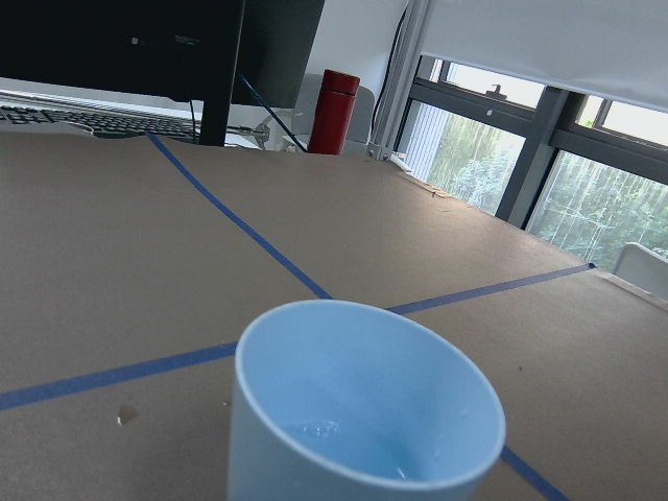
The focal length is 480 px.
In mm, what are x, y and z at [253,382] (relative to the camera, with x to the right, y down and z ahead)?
(-26, 43, 156)

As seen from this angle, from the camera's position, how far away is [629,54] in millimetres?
1572

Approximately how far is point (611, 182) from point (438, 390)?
6.514ft

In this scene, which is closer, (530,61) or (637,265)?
(637,265)

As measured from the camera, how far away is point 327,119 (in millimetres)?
807

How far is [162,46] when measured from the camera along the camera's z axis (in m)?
0.666

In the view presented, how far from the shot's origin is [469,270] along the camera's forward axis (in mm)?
468

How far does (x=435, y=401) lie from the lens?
16.4 centimetres

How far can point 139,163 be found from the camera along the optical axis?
20.13 inches

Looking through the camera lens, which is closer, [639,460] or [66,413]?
[66,413]

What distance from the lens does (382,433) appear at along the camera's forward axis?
17.6 cm

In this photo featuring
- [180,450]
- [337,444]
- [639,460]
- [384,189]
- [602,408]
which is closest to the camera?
[337,444]

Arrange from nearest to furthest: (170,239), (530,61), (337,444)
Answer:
(337,444), (170,239), (530,61)

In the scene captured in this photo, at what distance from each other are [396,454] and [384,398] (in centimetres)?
2.0

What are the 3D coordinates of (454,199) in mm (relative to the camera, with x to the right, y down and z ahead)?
(175, -71, 702)

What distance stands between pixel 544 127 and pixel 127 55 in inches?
66.56

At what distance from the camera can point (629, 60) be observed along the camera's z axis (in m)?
1.574

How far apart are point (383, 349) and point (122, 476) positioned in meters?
0.111

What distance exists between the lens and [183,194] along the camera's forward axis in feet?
1.519

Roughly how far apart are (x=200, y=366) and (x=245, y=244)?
0.161 m

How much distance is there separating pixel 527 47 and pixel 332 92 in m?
1.352

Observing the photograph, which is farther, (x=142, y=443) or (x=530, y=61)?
(x=530, y=61)

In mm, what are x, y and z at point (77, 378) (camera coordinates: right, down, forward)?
(-118, 60, 221)
